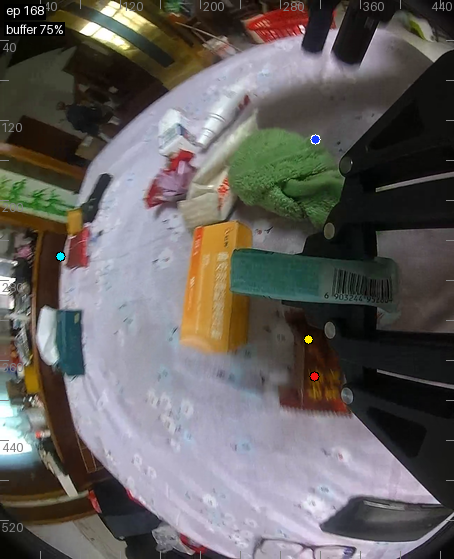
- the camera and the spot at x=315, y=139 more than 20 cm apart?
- No
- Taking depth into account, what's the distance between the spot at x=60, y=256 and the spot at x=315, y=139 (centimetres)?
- 85 cm
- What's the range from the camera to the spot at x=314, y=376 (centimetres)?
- 11 cm
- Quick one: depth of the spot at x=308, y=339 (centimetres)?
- 12 cm
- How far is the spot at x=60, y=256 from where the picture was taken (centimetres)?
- 61 cm
